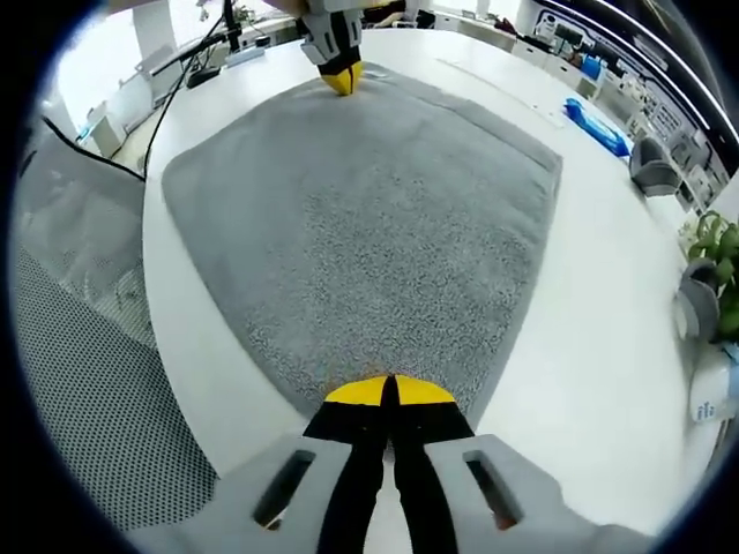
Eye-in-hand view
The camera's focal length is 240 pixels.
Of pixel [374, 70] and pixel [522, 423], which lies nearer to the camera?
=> pixel [522, 423]
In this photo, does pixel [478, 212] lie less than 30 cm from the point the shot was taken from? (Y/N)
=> Y
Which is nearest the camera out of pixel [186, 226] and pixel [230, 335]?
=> pixel [230, 335]
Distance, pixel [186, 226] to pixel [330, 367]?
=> 17.0 cm
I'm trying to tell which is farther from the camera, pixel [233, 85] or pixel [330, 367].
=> pixel [233, 85]
